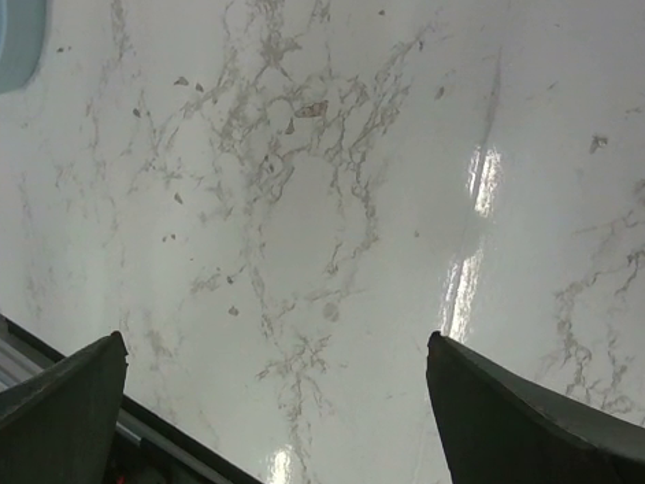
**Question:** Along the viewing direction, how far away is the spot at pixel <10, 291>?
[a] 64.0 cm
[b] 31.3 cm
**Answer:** a

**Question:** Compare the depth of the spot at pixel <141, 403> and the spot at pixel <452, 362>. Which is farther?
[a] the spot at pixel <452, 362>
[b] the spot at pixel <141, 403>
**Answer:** b

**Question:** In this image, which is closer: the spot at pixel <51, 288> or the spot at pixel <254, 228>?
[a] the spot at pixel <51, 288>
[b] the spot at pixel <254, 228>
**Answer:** b

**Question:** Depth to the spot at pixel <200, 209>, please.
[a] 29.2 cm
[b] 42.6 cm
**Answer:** b

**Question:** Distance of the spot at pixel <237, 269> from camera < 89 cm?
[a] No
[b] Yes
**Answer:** b

